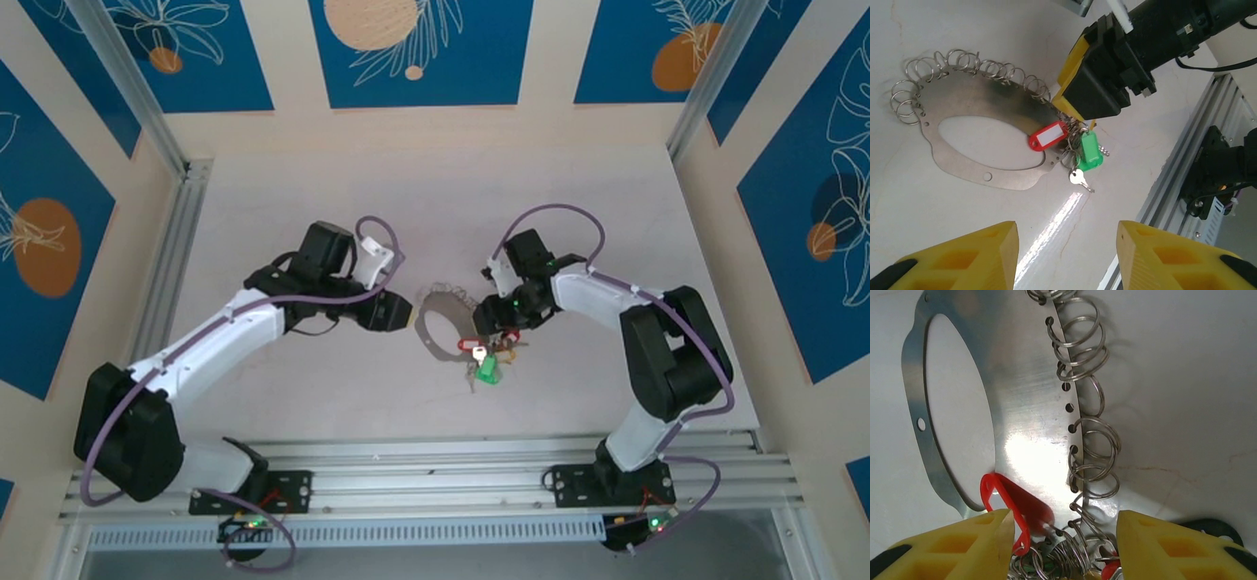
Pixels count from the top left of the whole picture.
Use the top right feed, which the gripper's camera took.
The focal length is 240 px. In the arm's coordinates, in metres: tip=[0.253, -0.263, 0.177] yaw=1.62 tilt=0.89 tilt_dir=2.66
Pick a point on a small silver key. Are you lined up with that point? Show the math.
Small silver key: at (1078, 178)
Where the gripper would land if it went straight down: (980, 223)
Error right in the image: about 0.115 m
Error up in the image: about 0.050 m
Image right, in the arm's axes = (cos(yaw), sin(yaw)) = (cos(1.62), sin(1.62)) = (-0.049, 0.999)
Image up, in the arm's axes = (-sin(yaw), cos(yaw)) = (-0.999, -0.049)
Move = error right * image right + error up * image up = 0.115 * (-0.049, 0.999) + 0.050 * (-0.999, -0.049) = (-0.056, 0.112) m
Target = tip + move = (0.253, -0.263) + (-0.056, 0.112) = (0.197, -0.151) m
Distance to move = sqrt((-0.056)^2 + 0.112^2) = 0.125 m
Lined up (within 0.02 m)? 0.125 >= 0.02, so no
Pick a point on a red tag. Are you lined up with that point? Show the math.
Red tag: at (1049, 134)
Where the gripper would land if it went straight down: (980, 223)
Error right in the image: about 0.067 m
Error up in the image: about 0.096 m
Image right, in the arm's axes = (cos(yaw), sin(yaw)) = (cos(1.62), sin(1.62)) = (-0.049, 0.999)
Image up, in the arm's axes = (-sin(yaw), cos(yaw)) = (-0.999, -0.049)
Move = error right * image right + error up * image up = 0.067 * (-0.049, 0.999) + 0.096 * (-0.999, -0.049) = (-0.099, 0.062) m
Target = tip + move = (0.253, -0.263) + (-0.099, 0.062) = (0.154, -0.201) m
Distance to move = sqrt((-0.099)^2 + 0.062^2) = 0.117 m
Lined up (within 0.02 m)? 0.117 >= 0.02, so no
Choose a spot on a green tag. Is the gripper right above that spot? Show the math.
Green tag: at (1088, 149)
Where the gripper would land if it went straight down: (980, 223)
Error right in the image: about 0.117 m
Error up in the image: about 0.083 m
Image right, in the arm's axes = (cos(yaw), sin(yaw)) = (cos(1.62), sin(1.62)) = (-0.049, 0.999)
Image up, in the arm's axes = (-sin(yaw), cos(yaw)) = (-0.999, -0.049)
Move = error right * image right + error up * image up = 0.117 * (-0.049, 0.999) + 0.083 * (-0.999, -0.049) = (-0.089, 0.113) m
Target = tip + move = (0.253, -0.263) + (-0.089, 0.113) = (0.164, -0.150) m
Distance to move = sqrt((-0.089)^2 + 0.113^2) = 0.144 m
Lined up (within 0.02 m)? 0.144 >= 0.02, so no
